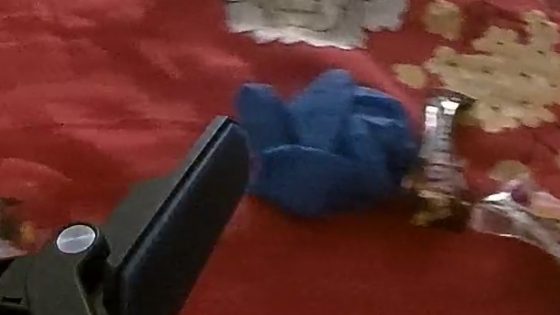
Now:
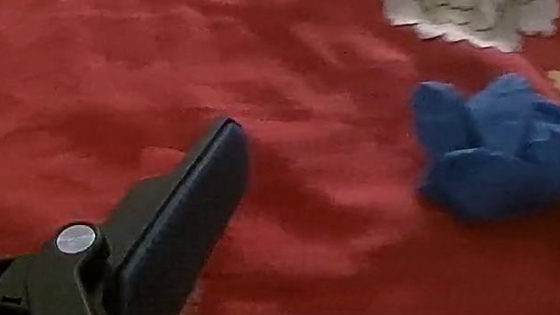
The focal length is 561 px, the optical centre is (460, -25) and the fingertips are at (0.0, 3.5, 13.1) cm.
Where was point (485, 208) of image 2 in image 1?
[310, 204]
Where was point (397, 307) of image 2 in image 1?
[226, 302]
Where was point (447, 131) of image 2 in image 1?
[265, 130]
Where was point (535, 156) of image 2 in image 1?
[353, 150]
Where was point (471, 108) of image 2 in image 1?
[291, 106]
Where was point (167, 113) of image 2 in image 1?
[27, 129]
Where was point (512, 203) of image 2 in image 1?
[336, 198]
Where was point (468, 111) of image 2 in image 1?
[287, 109]
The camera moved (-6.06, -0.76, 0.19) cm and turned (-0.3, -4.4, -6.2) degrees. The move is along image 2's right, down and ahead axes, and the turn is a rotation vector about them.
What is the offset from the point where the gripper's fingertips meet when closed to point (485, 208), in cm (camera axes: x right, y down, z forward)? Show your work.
Same point in image 1: (310, 204)
Lens distortion: too large to triangulate
Depth by eye: about 19.6 cm
Right of the camera: about 1.0 cm
Down from the camera: about 8.7 cm
Offset = (right, down, depth) - fingertips = (1.0, 8.7, 19.6) - (0.0, 3.5, 13.1) = (1.0, 5.2, 6.5) cm
Is that point where the fingertips would close? no
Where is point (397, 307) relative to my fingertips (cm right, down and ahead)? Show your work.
Same point in image 1: (226, 302)
Lens distortion: too large to triangulate
Depth by eye: about 16.7 cm
Right of the camera: about -2.1 cm
Down from the camera: about 11.4 cm
Offset = (right, down, depth) - fingertips = (-2.1, 11.4, 16.7) - (0.0, 3.5, 13.1) = (-2.1, 7.9, 3.6) cm
Is that point where the fingertips would close? no
